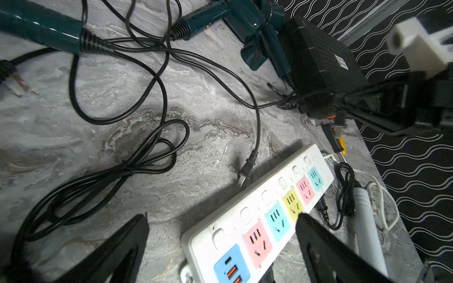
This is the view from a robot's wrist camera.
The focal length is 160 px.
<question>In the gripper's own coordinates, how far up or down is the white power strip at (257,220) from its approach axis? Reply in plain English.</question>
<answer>In the gripper's frame, the vertical correction needed to align with the white power strip at (257,220) is 8.9 centimeters down.</answer>
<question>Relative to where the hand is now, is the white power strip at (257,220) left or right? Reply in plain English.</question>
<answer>Aligning the TCP with the white power strip at (257,220) requires a shift to the right.</answer>
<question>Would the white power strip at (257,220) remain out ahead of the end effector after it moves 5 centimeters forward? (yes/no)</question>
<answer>yes</answer>
